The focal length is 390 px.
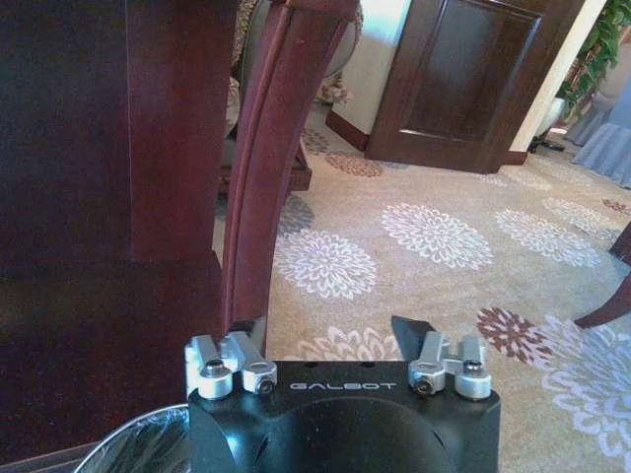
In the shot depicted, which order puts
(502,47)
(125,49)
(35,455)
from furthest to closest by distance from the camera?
1. (502,47)
2. (125,49)
3. (35,455)

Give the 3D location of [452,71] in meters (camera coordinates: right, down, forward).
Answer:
(0.646, -0.769, 1.757)

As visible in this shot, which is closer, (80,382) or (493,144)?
(80,382)

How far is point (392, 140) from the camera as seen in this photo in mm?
1886

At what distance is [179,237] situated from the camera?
858mm

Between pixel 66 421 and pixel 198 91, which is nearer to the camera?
pixel 66 421

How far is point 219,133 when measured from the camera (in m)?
0.78

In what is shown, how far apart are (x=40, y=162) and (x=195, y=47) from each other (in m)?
0.33

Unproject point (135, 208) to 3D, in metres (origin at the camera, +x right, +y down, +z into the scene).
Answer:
(-0.356, -0.062, 0.780)

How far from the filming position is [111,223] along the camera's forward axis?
0.77m

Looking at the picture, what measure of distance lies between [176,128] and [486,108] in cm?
169.8

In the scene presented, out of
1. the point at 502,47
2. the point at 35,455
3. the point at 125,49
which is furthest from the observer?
the point at 502,47

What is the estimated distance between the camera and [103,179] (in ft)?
2.37

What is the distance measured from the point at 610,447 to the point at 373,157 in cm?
145.2

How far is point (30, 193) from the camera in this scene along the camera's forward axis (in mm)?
675

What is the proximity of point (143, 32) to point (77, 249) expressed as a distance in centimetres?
43.2

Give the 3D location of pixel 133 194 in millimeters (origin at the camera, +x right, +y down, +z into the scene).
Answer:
(-353, -88, 764)

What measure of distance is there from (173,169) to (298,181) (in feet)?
1.89

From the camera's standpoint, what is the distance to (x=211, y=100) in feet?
2.39

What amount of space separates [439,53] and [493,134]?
55.8 cm

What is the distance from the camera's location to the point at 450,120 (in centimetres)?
190.0

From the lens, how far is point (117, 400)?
23.00 inches

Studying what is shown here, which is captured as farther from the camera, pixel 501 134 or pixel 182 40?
pixel 501 134
